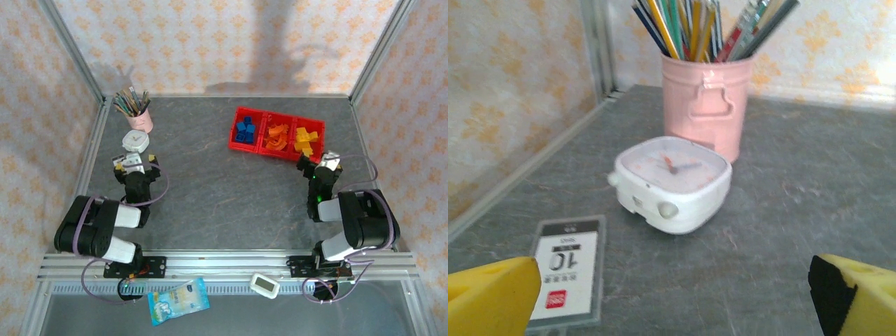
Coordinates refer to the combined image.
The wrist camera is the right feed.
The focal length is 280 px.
### is the white clock at x=672, y=183 thinner than 8 inches across
yes

### How far back from the lens is the white clock at x=672, y=183? Reply in plain English.
The estimated depth of the white clock at x=672, y=183 from the camera is 8.7 inches.

### Looking at this photo, is the card at x=567, y=276 or the pink cup at x=705, y=105 farther from where the picture was taken? Reply in plain English.
Depth comparison of the card at x=567, y=276 and the pink cup at x=705, y=105: the farther is the pink cup.

